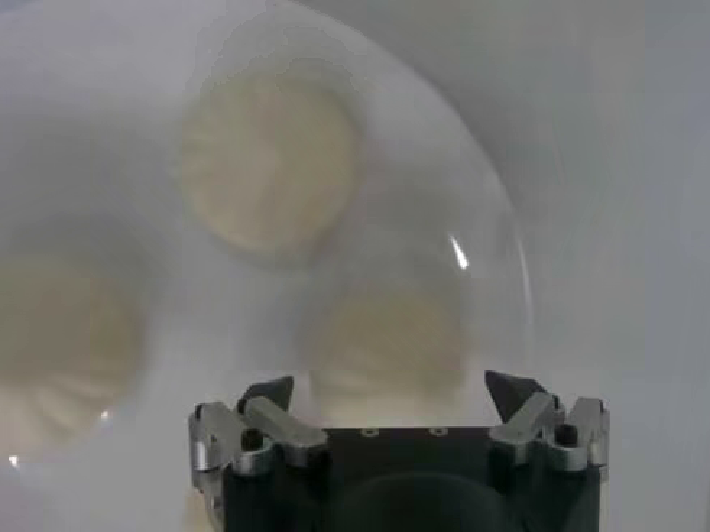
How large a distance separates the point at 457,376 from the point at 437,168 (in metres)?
0.111

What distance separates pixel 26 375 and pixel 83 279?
0.150ft

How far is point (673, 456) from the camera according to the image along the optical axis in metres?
0.309

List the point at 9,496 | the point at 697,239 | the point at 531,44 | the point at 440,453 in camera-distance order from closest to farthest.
1. the point at 440,453
2. the point at 9,496
3. the point at 531,44
4. the point at 697,239

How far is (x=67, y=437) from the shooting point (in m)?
0.210

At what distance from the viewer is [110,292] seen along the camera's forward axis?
0.214 metres

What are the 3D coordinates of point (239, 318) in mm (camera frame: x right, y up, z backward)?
(-56, -25, -231)

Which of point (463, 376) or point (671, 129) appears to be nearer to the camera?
point (463, 376)

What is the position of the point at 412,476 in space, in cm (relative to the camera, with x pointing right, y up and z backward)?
(1.7, -6.0, -13.5)

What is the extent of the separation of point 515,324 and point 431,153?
10.1cm

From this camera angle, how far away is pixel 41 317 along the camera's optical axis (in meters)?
0.206

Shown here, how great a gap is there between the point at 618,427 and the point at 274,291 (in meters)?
0.235

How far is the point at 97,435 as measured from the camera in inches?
8.49

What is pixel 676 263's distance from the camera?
11.98 inches

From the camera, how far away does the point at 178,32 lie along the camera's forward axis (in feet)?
0.681

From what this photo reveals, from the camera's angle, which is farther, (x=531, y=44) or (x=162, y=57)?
(x=531, y=44)

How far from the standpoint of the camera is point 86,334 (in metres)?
0.212

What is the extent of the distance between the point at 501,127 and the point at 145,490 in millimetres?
261

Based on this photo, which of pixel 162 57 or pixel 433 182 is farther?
pixel 433 182

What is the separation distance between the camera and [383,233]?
0.805ft

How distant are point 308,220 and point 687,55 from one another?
0.272 m

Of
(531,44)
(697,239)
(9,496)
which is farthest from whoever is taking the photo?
(697,239)

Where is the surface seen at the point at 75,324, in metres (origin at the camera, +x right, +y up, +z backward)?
(-0.122, -0.026, -0.210)
